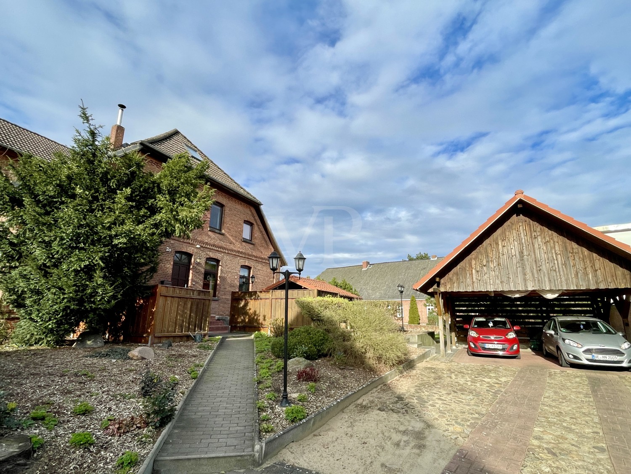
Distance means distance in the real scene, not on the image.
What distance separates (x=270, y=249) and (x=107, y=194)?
38.7 ft

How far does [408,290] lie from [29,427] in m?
33.6

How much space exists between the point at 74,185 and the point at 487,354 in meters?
15.6

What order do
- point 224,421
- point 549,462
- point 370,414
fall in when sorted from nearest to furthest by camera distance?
point 549,462 → point 224,421 → point 370,414

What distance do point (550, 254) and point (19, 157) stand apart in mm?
18019

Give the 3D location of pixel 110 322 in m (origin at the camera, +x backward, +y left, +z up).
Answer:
(-11.06, 7.21, -3.01)

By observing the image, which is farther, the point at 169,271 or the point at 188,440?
the point at 169,271

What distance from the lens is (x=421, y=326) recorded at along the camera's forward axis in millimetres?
26828

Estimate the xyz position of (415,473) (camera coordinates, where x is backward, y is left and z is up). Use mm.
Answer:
(-4273, -1354, -3199)

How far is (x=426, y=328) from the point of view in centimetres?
2530

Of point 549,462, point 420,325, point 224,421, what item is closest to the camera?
point 549,462

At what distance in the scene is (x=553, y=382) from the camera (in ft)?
27.6

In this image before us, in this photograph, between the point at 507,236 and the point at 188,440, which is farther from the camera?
the point at 507,236

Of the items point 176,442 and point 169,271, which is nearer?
point 176,442

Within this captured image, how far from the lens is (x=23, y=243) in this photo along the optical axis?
9.17m

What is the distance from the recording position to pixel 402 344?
1018 centimetres

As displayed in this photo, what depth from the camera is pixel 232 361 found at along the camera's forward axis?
9.70 meters

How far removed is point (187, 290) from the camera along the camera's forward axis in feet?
40.1

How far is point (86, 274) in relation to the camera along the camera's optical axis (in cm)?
909

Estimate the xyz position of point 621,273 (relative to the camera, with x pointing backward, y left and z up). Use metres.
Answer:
(-10.33, -10.02, -1.19)

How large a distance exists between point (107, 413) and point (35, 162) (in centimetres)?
834

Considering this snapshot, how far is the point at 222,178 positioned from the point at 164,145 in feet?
11.6

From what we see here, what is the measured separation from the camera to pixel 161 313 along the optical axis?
11.1 meters
